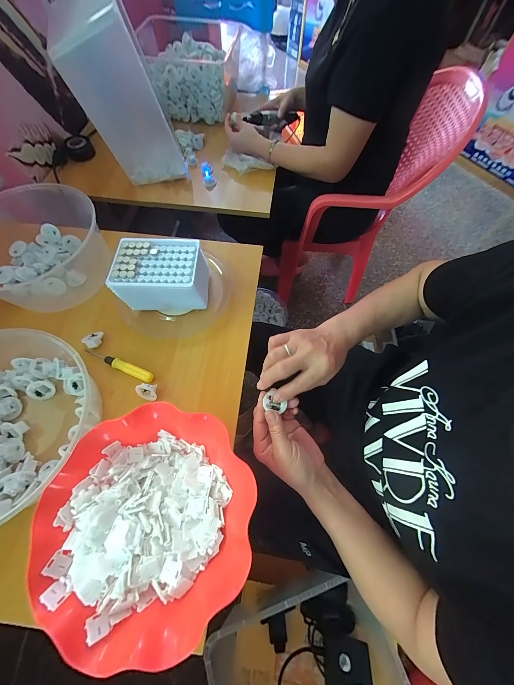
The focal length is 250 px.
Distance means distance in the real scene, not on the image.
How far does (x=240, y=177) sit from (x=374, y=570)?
84.0cm

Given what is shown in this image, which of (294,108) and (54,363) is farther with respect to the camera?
(294,108)

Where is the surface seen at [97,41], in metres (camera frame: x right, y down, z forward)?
(-0.253, -0.478, 0.396)

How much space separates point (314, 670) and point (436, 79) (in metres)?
1.468

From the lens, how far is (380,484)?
1.052ft

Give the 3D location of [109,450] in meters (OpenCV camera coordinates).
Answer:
(-0.183, 0.135, 0.311)

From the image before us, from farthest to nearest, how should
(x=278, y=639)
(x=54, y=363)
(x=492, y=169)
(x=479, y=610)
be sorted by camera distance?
(x=492, y=169)
(x=278, y=639)
(x=54, y=363)
(x=479, y=610)

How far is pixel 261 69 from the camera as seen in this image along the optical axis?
980 mm

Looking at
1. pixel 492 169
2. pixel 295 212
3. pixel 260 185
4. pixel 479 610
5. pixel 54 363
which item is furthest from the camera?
pixel 492 169

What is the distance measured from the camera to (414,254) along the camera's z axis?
132.5 cm

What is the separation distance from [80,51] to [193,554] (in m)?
0.755

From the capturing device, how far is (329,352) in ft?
1.064

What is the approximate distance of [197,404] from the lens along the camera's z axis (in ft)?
1.211

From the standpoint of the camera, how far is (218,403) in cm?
37.2

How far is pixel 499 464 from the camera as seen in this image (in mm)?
204

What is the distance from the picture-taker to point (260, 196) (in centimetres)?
72.5

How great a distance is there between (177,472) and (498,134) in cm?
248.8

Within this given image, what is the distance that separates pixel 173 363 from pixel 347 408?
0.342m

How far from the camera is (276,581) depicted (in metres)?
0.559

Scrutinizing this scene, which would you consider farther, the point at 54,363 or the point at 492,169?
the point at 492,169

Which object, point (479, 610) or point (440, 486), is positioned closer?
point (479, 610)

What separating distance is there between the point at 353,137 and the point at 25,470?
82.0 centimetres

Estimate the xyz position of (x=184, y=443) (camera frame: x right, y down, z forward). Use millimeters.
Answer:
(-96, 134, 331)
